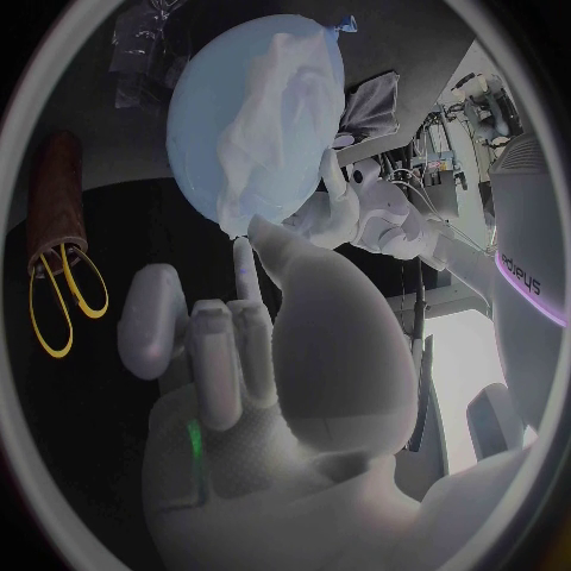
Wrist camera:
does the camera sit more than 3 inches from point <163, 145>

yes

